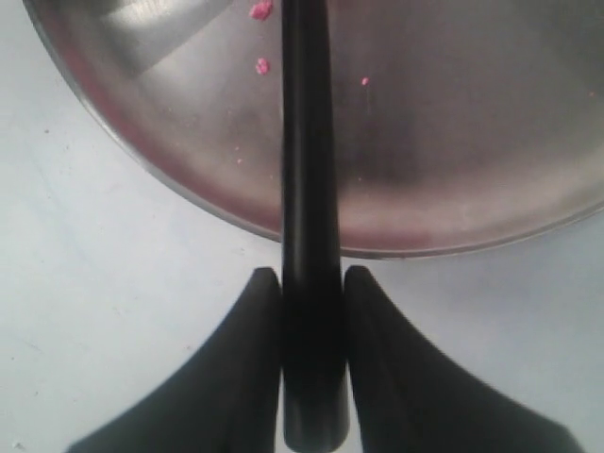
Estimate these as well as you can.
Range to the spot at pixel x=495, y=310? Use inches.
Approximately 7 in.

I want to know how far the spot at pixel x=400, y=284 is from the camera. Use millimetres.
It's about 183 mm away.

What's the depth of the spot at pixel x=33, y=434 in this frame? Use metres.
Maybe 0.22 m.

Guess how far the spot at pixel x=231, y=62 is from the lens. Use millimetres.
162 mm or so.

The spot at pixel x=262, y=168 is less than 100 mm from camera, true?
No.

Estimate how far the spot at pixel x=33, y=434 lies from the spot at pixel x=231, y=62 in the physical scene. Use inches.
Somewhere around 8 in.

